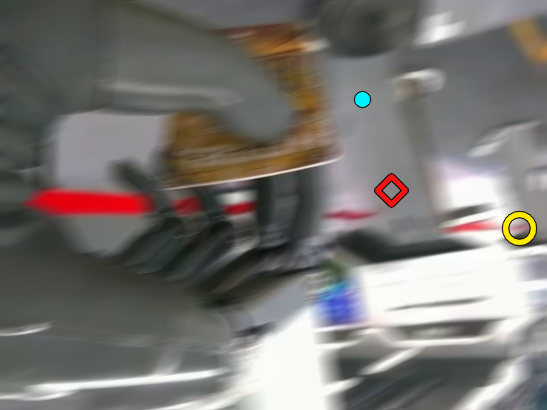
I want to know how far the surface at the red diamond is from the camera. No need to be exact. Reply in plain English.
I'd estimate 1.2 m.

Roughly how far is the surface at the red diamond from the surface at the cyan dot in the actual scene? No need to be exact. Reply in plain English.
My estimate is 0.3 m.

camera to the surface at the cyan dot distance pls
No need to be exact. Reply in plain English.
It's 1.3 m away.

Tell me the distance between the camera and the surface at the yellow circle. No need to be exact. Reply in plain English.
Roughly 2.9 m from the viewpoint.

